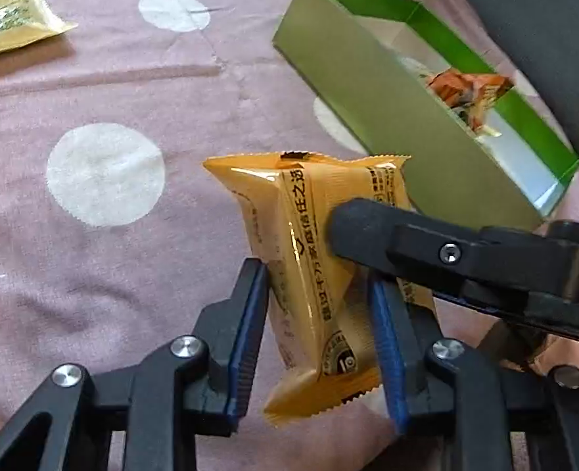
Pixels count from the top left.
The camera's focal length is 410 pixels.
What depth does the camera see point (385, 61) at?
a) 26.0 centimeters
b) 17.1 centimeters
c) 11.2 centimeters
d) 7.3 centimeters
a)
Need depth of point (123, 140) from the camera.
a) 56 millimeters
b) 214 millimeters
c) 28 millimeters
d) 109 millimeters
b)
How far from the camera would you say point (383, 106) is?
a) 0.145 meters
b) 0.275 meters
b)
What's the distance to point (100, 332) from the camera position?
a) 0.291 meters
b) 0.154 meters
b)
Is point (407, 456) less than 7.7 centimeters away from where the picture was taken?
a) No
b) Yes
a)
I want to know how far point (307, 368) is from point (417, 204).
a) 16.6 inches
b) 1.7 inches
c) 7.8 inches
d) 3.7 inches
c)
